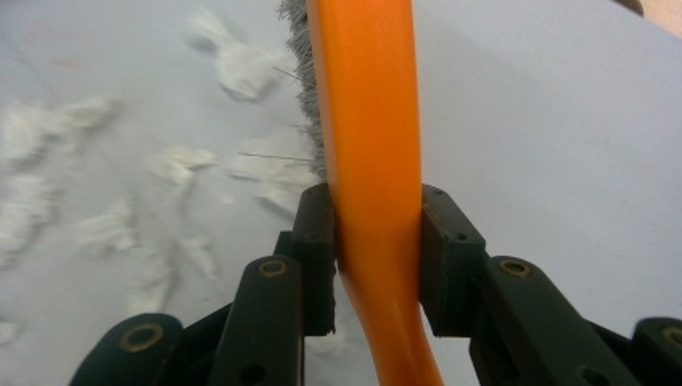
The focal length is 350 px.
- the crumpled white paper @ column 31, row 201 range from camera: 20.2 cm
